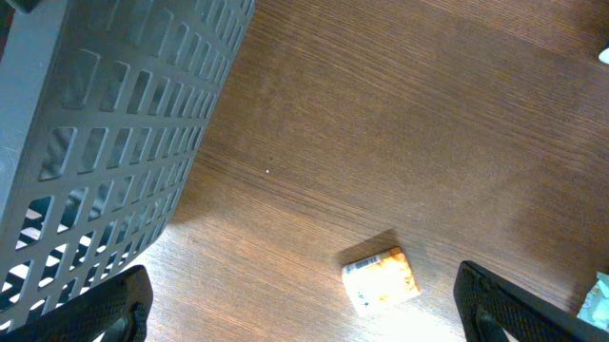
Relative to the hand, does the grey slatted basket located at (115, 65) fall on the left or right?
Left, that's it.
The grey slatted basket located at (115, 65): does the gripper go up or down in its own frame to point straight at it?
Move the gripper up.
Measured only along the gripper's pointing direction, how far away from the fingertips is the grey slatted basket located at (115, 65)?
Roughly 3.5 in ahead of the tips.
